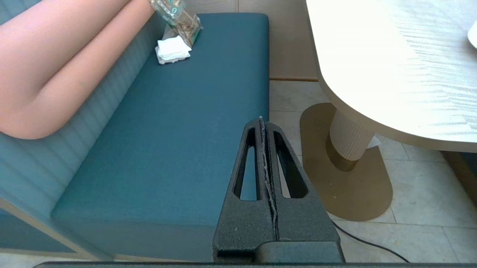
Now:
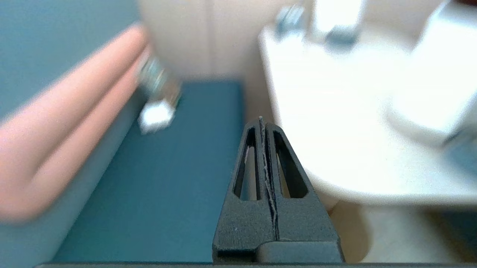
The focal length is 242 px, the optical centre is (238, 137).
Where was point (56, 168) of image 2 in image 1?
[62, 90]
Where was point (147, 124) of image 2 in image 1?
[165, 53]
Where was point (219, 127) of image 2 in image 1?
[243, 62]
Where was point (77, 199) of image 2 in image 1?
[91, 128]
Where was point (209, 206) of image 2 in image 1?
[229, 144]
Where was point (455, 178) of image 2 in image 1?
out of view
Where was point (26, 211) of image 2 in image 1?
[33, 132]
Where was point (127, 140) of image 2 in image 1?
[142, 71]
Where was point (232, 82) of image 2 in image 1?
[260, 12]
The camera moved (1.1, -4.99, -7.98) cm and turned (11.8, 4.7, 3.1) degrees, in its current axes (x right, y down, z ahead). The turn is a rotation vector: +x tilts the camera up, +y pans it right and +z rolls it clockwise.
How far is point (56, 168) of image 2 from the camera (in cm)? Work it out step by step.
Match in image 1: (62, 90)
Lens distortion: small
Corrected for the turn = (62, 90) rotated by (-11.8, -4.7, -3.1) degrees = (32, 150)
Parallax in x = 32 - 56 = -24 px
Pixels from centre = 32 - 238 = -206 px
Depth = (focal length × move right - pixels from centre × move ahead) / parallax = (242 × 1.1 - (-206) × (-7.98)) / (-24) = (266.2 - 1643.88) / (-24) = -1377.68 / (-24) = 57.4 cm
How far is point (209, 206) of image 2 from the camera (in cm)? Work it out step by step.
Match in image 1: (229, 144)
Lens distortion: small
Corrected for the turn = (229, 144) rotated by (-11.8, -4.7, -3.1) degrees = (210, 196)
Parallax in y = 196 - 206 = -10 px
Pixels from centre = 196 - 137 = 59 px
Depth = (focal length × move down - pixels from centre × move ahead) / parallax = (242 × (-4.99) - 59 × (-7.98)) / (-10) = (-1207.58 - (-470.82)) / (-10) = -736.76 / (-10) = 73.7 cm
